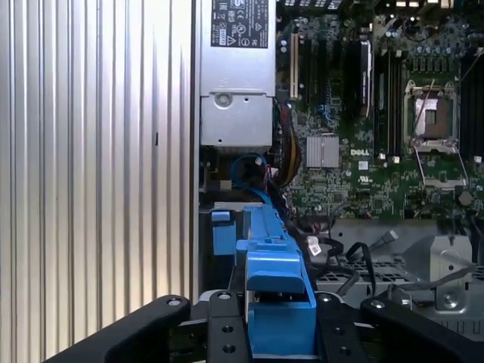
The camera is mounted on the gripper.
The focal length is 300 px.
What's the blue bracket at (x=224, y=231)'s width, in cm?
about 2.0 cm
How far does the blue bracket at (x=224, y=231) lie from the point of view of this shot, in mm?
about 270 mm
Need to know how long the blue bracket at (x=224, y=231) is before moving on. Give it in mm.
about 40 mm
